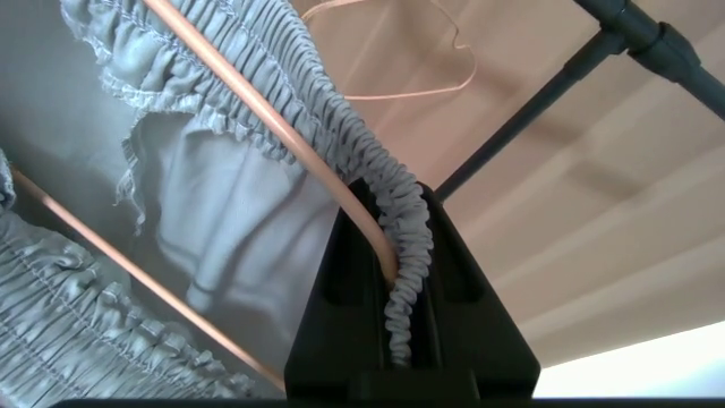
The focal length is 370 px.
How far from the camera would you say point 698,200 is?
676 millimetres

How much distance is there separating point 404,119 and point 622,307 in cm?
71.4

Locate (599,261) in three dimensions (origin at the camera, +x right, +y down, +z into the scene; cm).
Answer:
(56.1, 13.3, 84.8)

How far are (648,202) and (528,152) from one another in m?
0.284

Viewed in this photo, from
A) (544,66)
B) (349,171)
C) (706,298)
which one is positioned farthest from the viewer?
(706,298)

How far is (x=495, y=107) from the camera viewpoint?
58.3 centimetres

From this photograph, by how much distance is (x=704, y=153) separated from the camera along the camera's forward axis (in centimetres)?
60.3

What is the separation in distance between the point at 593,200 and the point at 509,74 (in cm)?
35.0

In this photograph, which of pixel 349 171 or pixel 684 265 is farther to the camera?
pixel 684 265

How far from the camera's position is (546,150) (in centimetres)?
63.7

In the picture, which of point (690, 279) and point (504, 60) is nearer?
point (504, 60)

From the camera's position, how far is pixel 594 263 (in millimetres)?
854

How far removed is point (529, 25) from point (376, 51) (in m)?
0.210

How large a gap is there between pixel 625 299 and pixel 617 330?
8.1cm

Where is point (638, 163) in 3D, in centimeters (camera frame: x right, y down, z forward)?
(48.9, -7.2, 63.5)

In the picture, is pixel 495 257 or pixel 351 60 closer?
pixel 351 60

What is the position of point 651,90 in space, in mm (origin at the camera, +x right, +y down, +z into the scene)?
(428, -169, 529)

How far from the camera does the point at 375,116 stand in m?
0.629

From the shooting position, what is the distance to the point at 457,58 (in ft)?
1.727

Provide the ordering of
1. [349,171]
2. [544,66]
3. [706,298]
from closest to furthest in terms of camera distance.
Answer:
[349,171], [544,66], [706,298]

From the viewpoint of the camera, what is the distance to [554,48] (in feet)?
1.637

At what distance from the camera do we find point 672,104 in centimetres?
54.3

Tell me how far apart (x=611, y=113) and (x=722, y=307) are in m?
0.504
